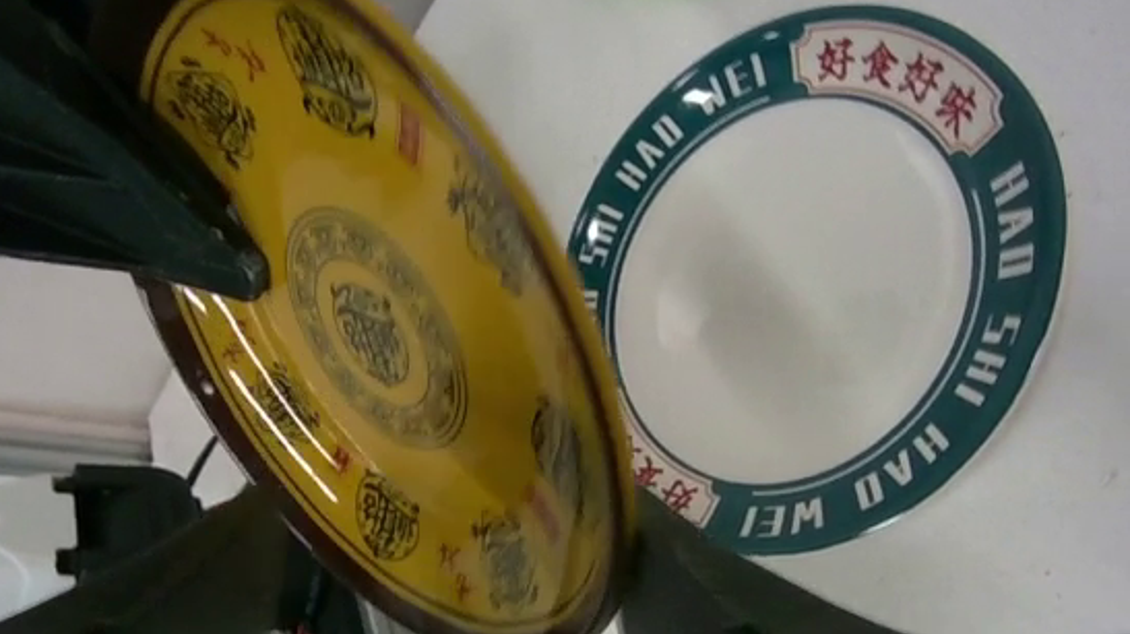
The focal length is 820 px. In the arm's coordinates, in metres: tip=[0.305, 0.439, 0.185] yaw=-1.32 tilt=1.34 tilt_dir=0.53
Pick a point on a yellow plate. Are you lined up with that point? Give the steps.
Yellow plate: at (416, 385)
Going straight down, the gripper lands at: (500, 506)
Error right in the image ≈ -0.009 m
Error up in the image ≈ 0.024 m
Image right, in the arm's axes = (cos(yaw), sin(yaw)) = (cos(-1.32), sin(-1.32)) = (0.248, -0.969)
Image up, in the arm's axes = (-sin(yaw), cos(yaw)) = (0.969, 0.248)
Move = error right × image right + error up × image up = -0.009 × (0.248, -0.969) + 0.024 × (0.969, 0.248) = (0.021, 0.015) m
Target = tip + move = (0.305, 0.439) + (0.021, 0.015) = (0.326, 0.454) m
Length of the move = √(0.021² + 0.015²) = 0.026 m
Lined up (within 0.02 m)? 0.026 ≥ 0.02, so no
